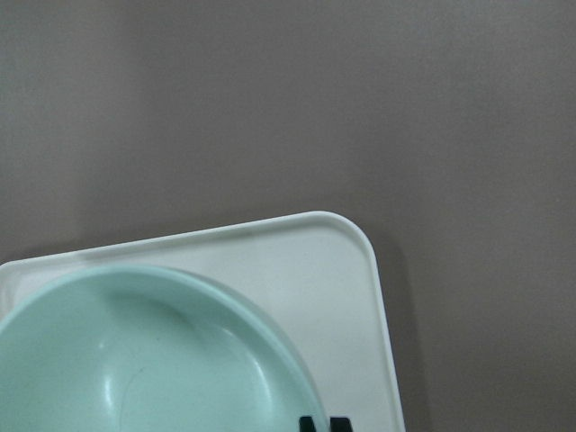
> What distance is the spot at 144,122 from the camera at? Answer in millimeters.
I'd estimate 299 mm.
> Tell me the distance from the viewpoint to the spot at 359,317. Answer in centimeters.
Roughly 26.1 cm.
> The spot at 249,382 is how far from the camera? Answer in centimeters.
Approximately 21.3 cm.
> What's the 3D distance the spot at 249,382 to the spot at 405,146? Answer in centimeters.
It comes to 16.1 cm.
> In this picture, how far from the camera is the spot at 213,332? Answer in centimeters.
22.1 cm.
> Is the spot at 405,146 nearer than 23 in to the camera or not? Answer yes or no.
yes
